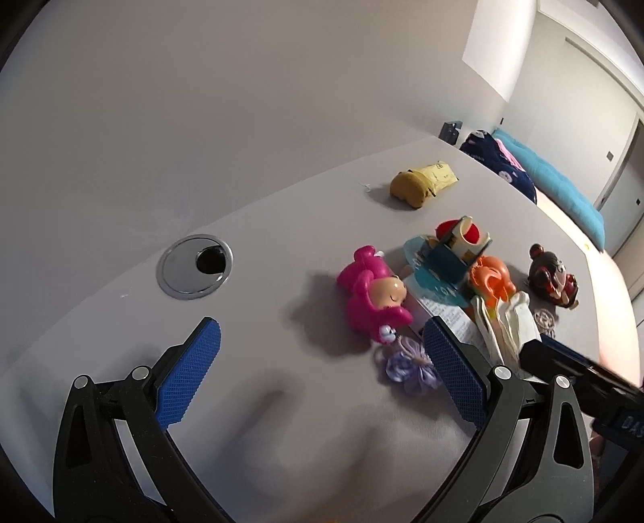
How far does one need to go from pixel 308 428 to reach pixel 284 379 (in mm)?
35

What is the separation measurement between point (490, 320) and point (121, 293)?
0.293 m

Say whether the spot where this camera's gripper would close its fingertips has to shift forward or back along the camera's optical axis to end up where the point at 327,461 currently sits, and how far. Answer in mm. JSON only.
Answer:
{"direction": "back", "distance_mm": 21}

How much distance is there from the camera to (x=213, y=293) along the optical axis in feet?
0.561

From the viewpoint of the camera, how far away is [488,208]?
0.333 meters

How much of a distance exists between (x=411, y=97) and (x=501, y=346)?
1.263 ft

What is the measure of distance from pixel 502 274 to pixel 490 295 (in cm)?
4.3

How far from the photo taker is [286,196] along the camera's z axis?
0.846ft

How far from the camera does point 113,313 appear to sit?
14.0 cm

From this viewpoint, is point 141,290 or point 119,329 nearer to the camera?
point 119,329

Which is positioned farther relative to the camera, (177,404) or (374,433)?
(374,433)

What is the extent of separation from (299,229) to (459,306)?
15.2 cm

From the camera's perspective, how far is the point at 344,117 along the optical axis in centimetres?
26.0

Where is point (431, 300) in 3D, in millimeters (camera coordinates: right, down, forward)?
(76, 31, 164)

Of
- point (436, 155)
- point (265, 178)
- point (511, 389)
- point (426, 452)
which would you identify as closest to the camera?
point (511, 389)

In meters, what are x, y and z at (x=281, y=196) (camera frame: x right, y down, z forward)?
(-0.045, -0.065, 0.258)

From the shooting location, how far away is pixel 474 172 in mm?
423

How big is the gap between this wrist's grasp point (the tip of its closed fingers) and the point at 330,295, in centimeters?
5.7

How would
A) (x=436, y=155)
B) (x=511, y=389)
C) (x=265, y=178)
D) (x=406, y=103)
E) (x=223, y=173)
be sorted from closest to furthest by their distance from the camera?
(x=511, y=389)
(x=223, y=173)
(x=265, y=178)
(x=406, y=103)
(x=436, y=155)

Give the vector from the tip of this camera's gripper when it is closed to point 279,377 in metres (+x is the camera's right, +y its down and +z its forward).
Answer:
(-0.027, 0.040, 0.011)

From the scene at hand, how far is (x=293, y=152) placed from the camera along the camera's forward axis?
0.796 ft

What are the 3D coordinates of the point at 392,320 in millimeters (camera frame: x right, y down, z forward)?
(42, 39, 145)

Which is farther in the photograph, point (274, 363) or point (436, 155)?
point (436, 155)

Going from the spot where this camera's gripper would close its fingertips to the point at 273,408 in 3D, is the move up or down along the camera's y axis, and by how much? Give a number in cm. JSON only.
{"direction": "down", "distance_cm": 5.6}

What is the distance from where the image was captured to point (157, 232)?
0.576 feet

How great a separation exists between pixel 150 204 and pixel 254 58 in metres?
0.136

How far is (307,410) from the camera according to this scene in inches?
5.11
